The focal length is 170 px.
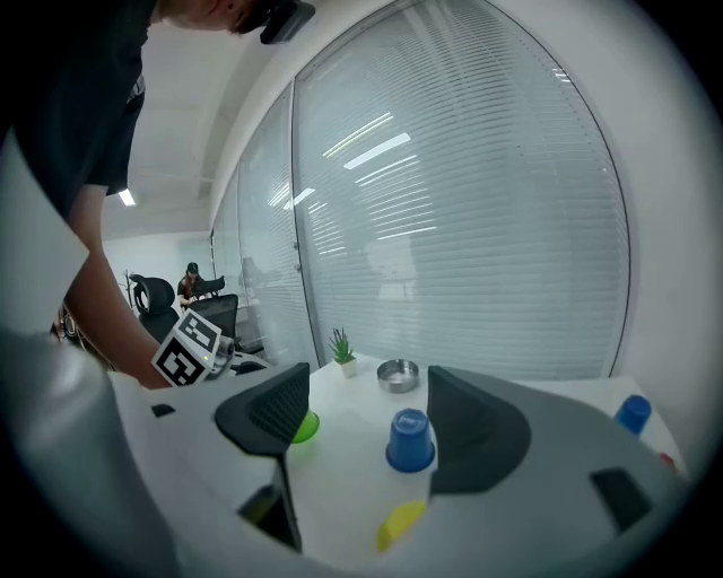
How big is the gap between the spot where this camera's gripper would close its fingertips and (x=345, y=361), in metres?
0.352

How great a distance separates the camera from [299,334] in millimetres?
854

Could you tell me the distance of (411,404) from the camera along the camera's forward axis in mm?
295

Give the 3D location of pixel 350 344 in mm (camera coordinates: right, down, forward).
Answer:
(-57, 244, 659)

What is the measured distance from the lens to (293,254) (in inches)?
30.54

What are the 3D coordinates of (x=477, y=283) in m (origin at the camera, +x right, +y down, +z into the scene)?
(0.273, 0.000, 0.372)

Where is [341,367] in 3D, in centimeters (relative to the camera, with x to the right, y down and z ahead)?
(-6.0, 21.6, 41.2)

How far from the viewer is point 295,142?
0.681 metres

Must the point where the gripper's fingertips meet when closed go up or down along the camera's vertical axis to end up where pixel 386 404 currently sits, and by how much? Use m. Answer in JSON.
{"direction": "down", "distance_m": 0.197}

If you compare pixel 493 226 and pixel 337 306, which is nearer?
pixel 493 226

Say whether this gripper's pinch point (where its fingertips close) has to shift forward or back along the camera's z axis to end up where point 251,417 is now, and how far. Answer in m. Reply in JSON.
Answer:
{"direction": "back", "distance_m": 0.064}

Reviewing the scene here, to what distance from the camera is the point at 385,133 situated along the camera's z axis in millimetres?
426

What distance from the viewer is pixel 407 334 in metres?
0.504

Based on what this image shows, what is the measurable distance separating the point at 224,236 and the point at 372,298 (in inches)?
91.60

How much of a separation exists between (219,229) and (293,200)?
2260mm

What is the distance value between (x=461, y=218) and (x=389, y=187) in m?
0.224

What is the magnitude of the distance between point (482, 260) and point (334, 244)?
0.482m

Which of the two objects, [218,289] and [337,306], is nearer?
[337,306]

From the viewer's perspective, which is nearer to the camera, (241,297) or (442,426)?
(442,426)

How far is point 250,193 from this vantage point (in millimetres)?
1097

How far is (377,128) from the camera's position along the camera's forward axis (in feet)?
1.426

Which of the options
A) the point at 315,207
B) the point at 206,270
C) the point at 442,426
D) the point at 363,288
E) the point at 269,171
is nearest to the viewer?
the point at 442,426

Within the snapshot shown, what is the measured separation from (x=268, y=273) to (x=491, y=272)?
1.112m

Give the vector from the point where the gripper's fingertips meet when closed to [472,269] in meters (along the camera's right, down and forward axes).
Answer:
(0.269, -0.089, 0.267)

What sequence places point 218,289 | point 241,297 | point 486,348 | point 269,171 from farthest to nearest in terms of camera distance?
1. point 241,297
2. point 218,289
3. point 269,171
4. point 486,348

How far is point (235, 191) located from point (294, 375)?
81.75 inches

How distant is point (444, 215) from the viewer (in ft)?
1.277
